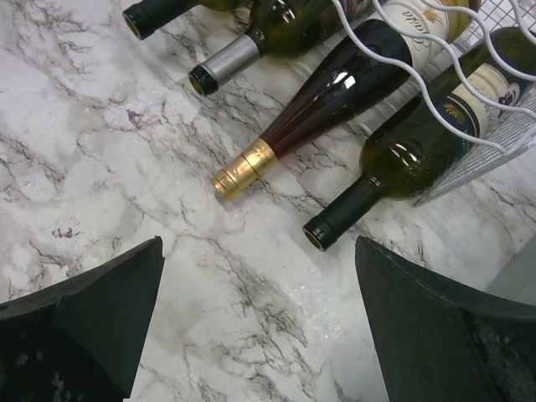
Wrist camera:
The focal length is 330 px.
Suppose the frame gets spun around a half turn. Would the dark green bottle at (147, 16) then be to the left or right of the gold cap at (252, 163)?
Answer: Right.
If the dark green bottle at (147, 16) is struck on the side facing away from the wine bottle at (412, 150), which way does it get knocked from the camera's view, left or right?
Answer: Right.
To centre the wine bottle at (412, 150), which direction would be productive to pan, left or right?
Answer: Right.
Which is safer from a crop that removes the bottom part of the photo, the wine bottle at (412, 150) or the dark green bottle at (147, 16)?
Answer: The dark green bottle.
